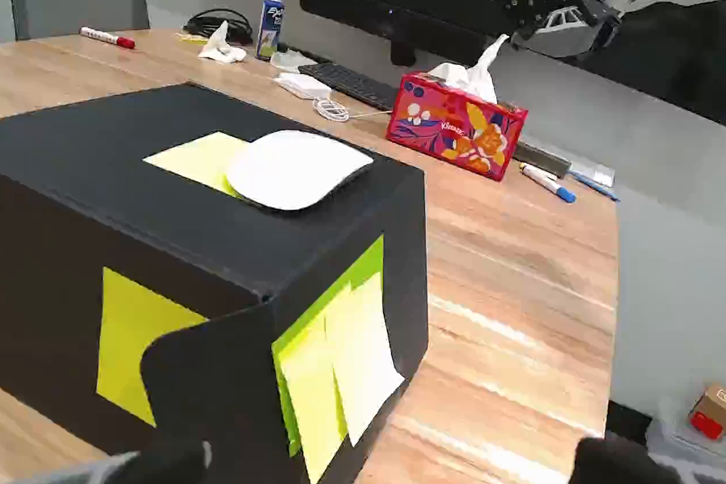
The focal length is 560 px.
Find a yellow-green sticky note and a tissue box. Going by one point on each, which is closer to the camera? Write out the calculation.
Yellow-green sticky note: pixel (137, 317), depth ≈ 25.2 cm
Tissue box: pixel (438, 119), depth ≈ 97.8 cm
Depths: 25.2 < 97.8
Closer: yellow-green sticky note
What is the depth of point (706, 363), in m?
1.527
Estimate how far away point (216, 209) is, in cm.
27.0
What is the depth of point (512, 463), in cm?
40.6
